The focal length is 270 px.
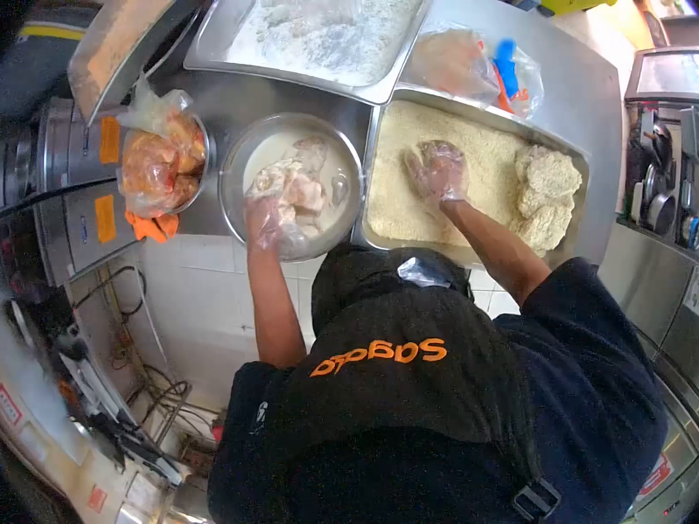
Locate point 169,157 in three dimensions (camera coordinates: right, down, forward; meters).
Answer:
(-0.362, -0.206, 0.417)

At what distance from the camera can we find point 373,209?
530 mm

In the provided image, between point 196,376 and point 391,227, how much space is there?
221.0cm

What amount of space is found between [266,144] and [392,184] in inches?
10.70

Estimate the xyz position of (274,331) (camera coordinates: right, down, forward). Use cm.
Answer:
(-11.9, 10.9, 40.2)

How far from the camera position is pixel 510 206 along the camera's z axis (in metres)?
0.532

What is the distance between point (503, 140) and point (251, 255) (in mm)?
566

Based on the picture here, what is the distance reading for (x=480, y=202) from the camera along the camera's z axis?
544 millimetres

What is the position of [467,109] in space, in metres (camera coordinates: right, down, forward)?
(0.244, -0.320, 0.455)

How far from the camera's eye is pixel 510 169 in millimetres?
503

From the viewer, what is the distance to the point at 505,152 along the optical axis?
49.3 cm

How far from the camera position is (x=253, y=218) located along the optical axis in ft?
1.270

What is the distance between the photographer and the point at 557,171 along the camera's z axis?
402mm

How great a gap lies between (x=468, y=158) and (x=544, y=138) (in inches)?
8.20

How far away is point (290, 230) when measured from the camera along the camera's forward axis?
414mm

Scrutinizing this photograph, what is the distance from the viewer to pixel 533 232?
0.468m
